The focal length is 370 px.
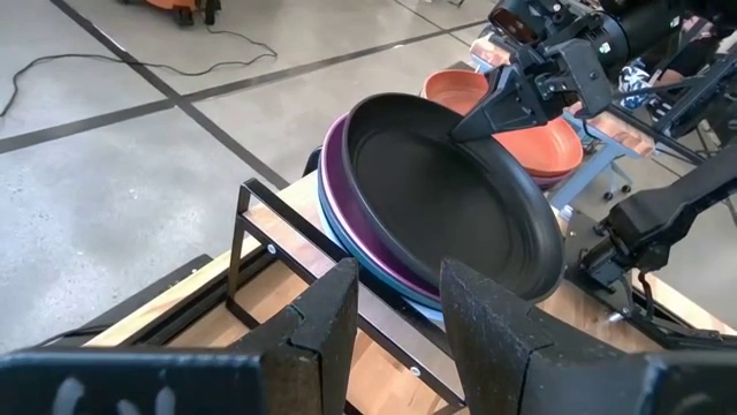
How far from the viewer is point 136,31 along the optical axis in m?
2.256

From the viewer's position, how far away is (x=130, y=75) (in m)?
1.941

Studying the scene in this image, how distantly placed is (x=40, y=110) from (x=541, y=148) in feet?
6.534

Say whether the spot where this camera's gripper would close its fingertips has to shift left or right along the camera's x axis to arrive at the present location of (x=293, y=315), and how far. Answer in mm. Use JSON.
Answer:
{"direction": "left", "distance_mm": 25}

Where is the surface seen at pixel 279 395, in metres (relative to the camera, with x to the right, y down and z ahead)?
(-0.009, 0.018, 0.037)

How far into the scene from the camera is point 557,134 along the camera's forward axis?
17.31 inches

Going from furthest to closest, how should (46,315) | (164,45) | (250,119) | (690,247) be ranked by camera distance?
(690,247) > (164,45) > (250,119) > (46,315)

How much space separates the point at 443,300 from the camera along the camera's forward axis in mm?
101

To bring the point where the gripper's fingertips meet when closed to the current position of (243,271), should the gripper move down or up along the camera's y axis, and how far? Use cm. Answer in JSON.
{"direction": "down", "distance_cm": 4.4}

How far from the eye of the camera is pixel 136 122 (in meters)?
1.716

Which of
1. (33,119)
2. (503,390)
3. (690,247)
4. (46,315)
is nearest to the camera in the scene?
(503,390)

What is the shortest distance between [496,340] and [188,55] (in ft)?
8.792

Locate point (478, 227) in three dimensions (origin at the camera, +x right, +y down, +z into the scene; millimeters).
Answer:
(89, 14, 308)

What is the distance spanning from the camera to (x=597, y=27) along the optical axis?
30.8 centimetres

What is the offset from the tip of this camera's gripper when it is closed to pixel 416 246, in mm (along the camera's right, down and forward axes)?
(22, 6, 158)

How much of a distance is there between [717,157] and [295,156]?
1731 mm

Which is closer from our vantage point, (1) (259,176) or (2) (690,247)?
(1) (259,176)

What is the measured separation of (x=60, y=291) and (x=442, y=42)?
4.202 metres

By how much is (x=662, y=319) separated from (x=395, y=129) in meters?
0.571

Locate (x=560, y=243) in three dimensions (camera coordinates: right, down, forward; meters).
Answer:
(0.151, 0.026, 0.296)

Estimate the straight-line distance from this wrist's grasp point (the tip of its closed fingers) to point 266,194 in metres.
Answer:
0.167

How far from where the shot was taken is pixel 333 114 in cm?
241.4

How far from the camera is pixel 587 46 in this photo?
25.1 cm

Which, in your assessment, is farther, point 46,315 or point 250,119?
point 250,119

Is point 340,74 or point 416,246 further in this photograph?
point 340,74

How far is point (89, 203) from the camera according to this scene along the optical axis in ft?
4.408

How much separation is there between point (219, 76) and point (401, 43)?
2178 millimetres
